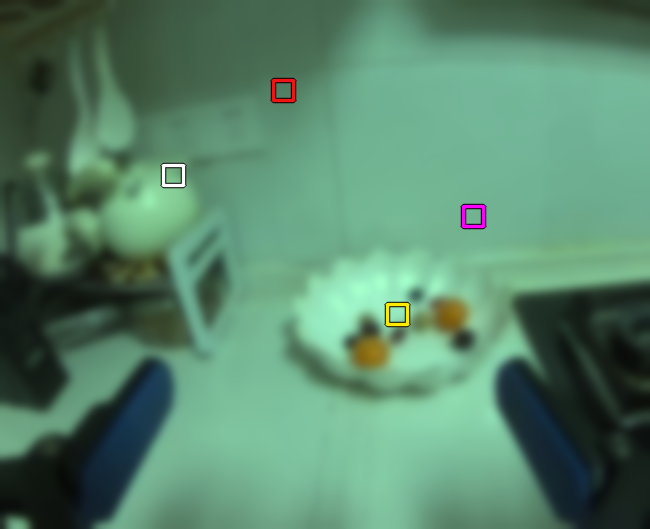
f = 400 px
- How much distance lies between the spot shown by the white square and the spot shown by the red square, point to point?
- 8.0 inches
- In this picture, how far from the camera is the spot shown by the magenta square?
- 23.7 inches
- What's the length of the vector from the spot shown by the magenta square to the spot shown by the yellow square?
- 7.9 inches
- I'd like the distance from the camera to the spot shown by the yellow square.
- 22.6 inches
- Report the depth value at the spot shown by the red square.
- 21.7 inches
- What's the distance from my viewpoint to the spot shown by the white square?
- 20.8 inches
